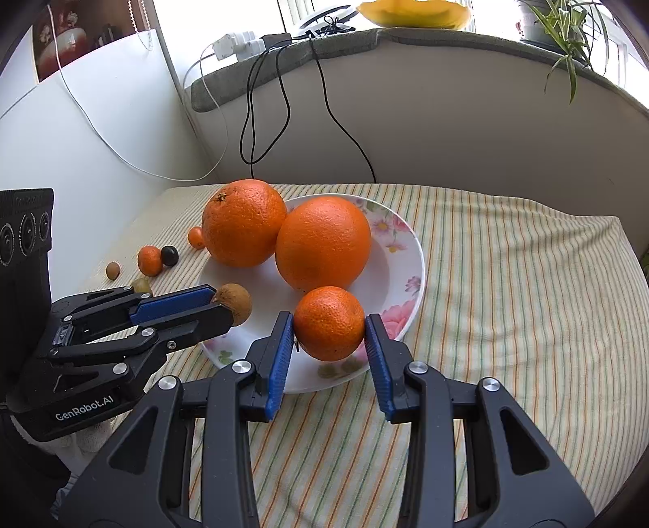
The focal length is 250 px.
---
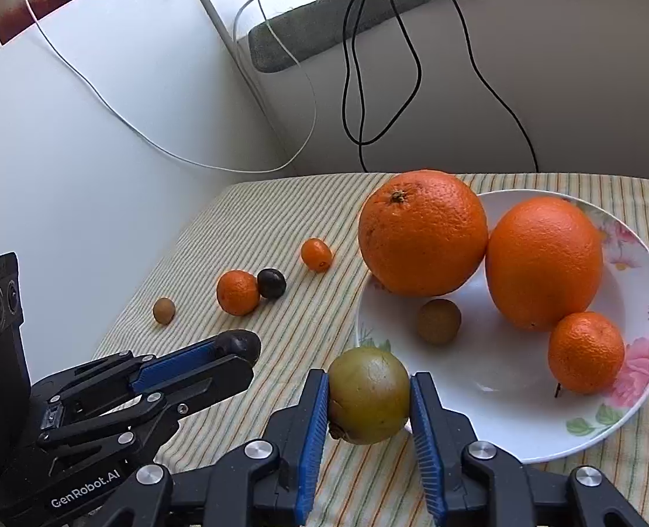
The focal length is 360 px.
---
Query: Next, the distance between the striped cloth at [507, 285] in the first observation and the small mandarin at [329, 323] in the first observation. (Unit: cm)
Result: approx. 15.6 cm
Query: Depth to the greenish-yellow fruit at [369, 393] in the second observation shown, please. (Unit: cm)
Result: approx. 10.8 cm
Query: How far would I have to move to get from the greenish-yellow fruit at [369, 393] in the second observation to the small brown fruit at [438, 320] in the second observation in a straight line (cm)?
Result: approx. 9.7 cm
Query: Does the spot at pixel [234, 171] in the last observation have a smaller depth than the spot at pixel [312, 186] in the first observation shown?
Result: no
